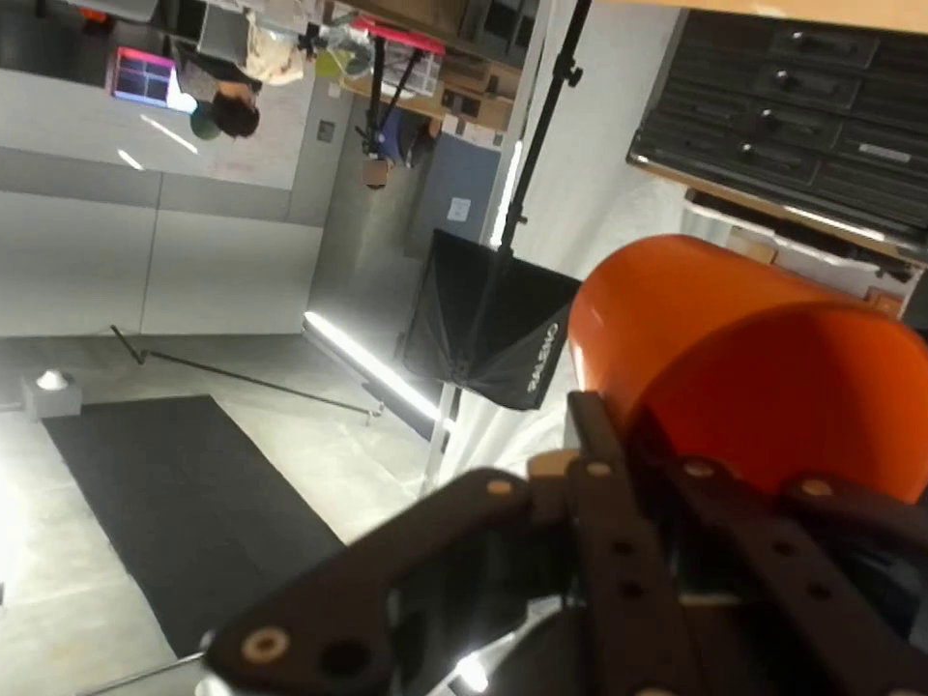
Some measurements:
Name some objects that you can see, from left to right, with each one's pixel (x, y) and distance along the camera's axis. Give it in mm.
- computer monitor: [140, 76]; 5008 mm
- fluorescent ceiling light: [353, 349]; 5625 mm
- black tripod: [375, 121]; 2678 mm
- black softbox light: [491, 325]; 1568 mm
- black light stand: [565, 71]; 1276 mm

